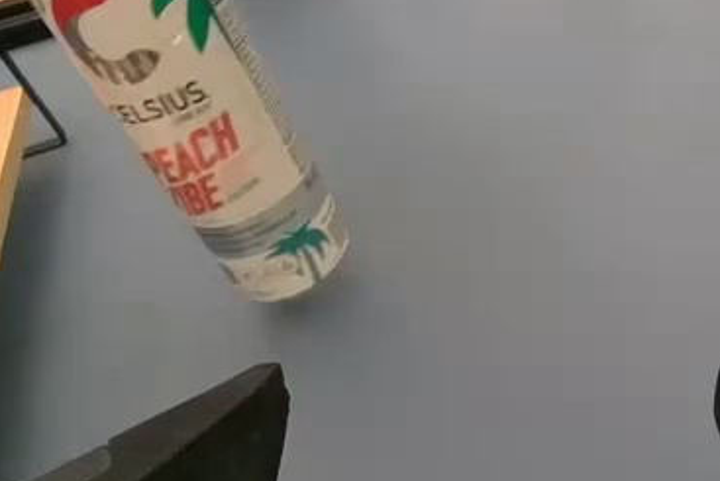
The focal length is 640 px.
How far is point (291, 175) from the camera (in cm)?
26.2
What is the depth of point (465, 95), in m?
0.452
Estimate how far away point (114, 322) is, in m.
0.339
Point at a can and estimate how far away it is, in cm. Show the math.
Location: (165, 59)
Edge pixels: (125, 130), (247, 43)
Apparent span = √((247 - 125)² + (130 - 43)²) = 150 px
Physical span ≈ 5.4 cm
Depth = focal length × physical span / apparent span = 640 × 5.4 / 150 = 23.0 cm
